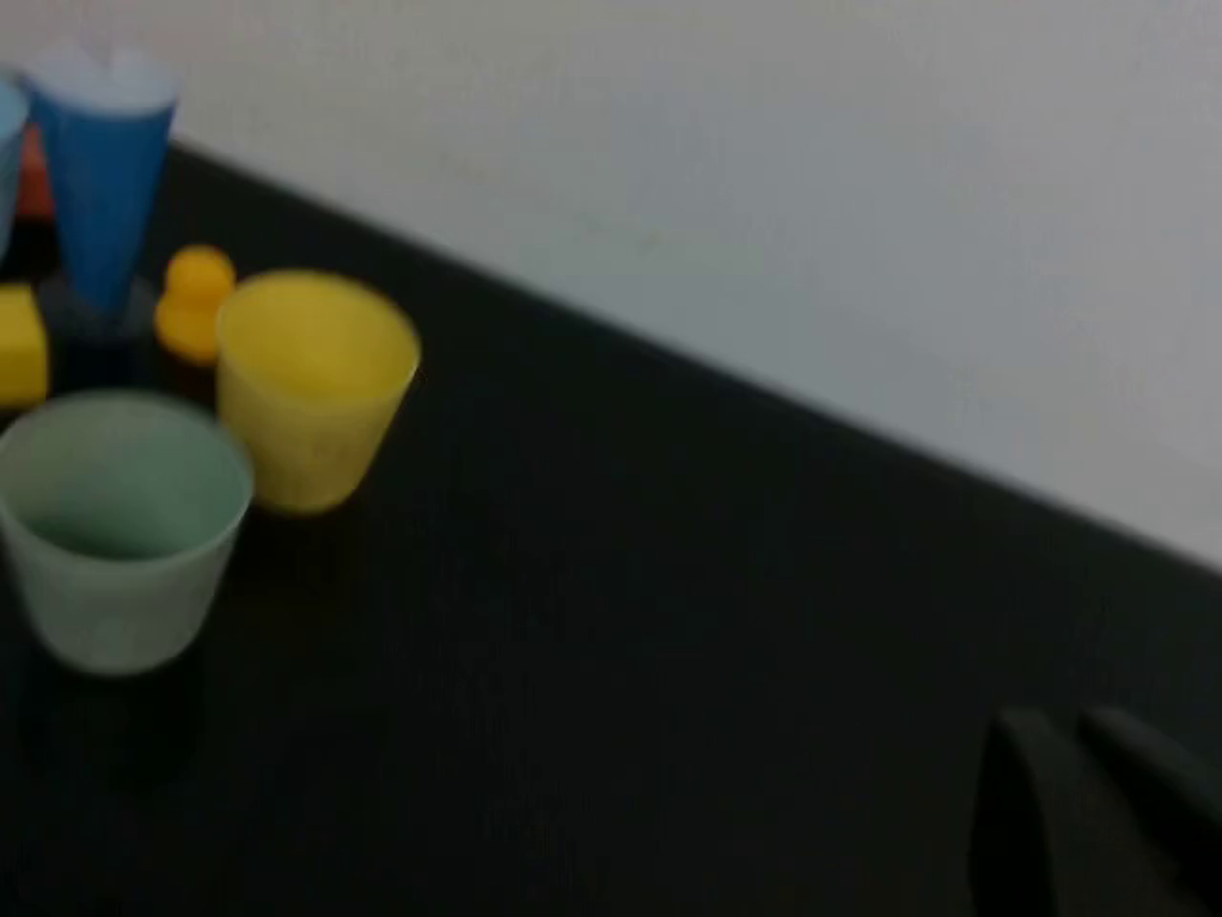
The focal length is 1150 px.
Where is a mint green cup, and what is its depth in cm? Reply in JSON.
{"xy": [125, 488], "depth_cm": 46.0}
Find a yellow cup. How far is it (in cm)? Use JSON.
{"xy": [319, 354], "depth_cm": 53.5}
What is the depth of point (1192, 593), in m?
0.736
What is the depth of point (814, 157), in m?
0.660
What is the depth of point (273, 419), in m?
0.479
